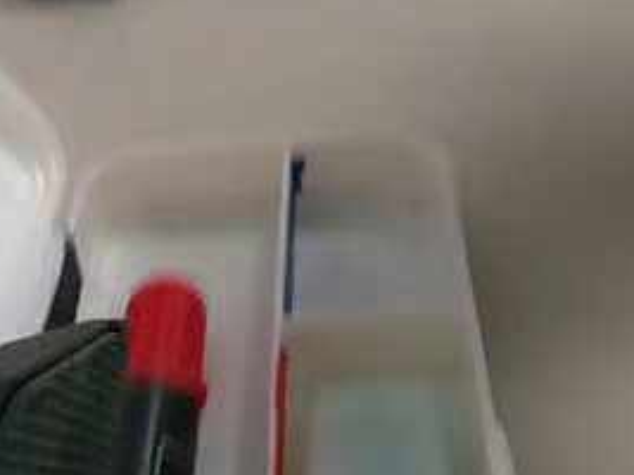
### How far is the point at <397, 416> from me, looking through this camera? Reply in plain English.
Looking through the camera, the point at <397, 416> is about 0.172m away.

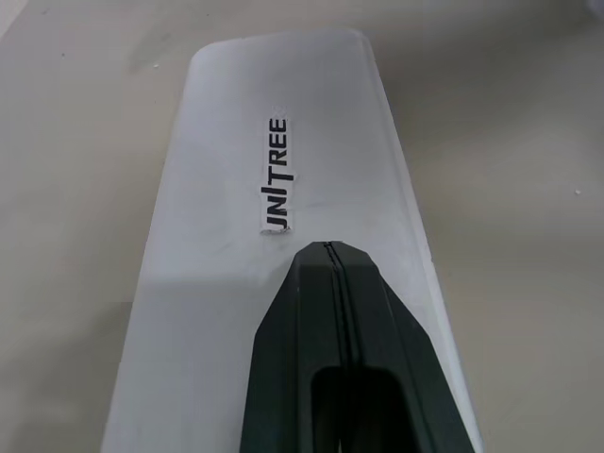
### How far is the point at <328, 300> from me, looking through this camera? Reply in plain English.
Looking through the camera, the point at <328, 300> is about 0.067m away.

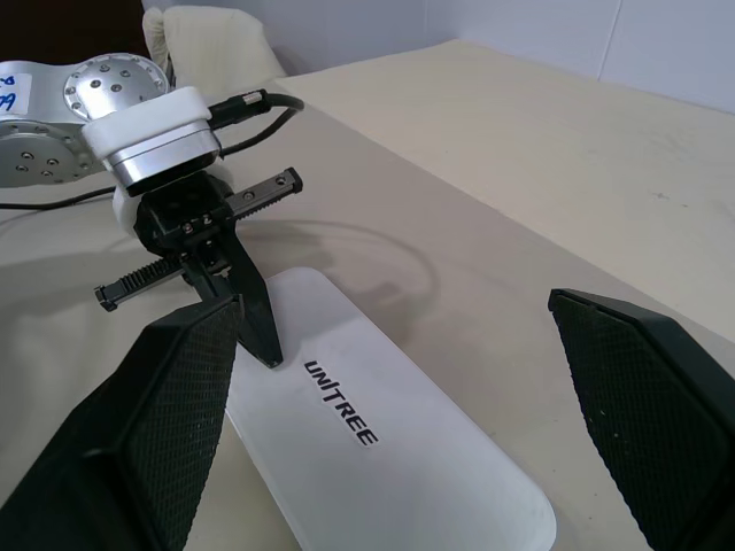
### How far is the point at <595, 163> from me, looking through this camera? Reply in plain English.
Looking through the camera, the point at <595, 163> is about 0.464m away.

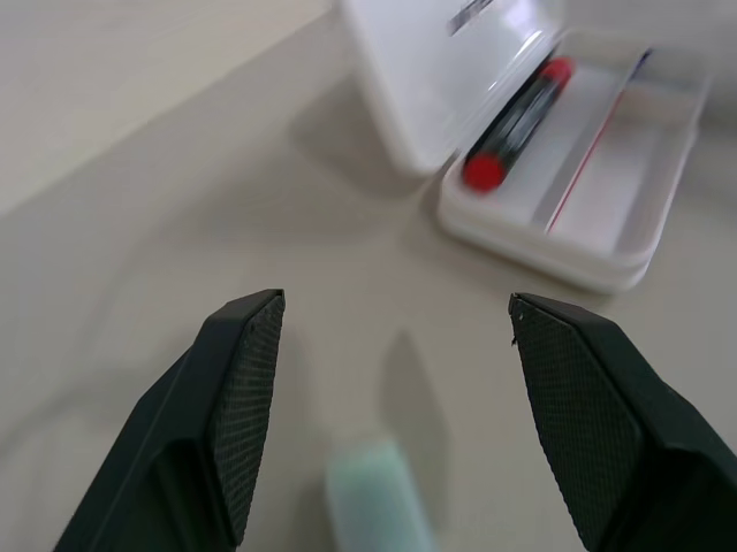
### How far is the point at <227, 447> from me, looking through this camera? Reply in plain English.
Looking through the camera, the point at <227, 447> is about 0.063m away.

